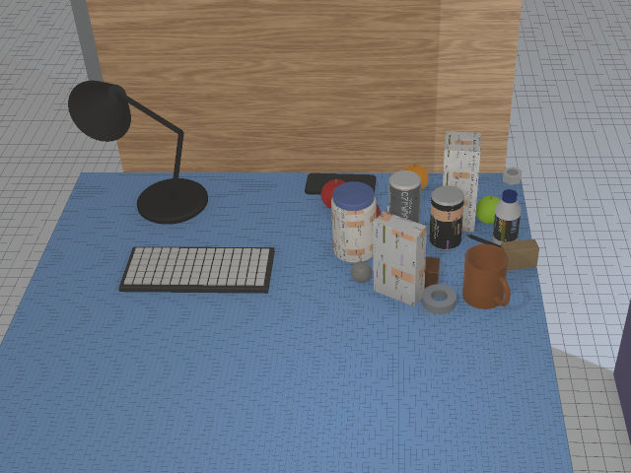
larger item between the can at (446, 217) and the keyboard ... the keyboard
the roll of tape real width ... 0.06 meters
the can at (446, 217) width (real) ... 0.06 meters
camera range to the can at (446, 217) ... 1.83 meters
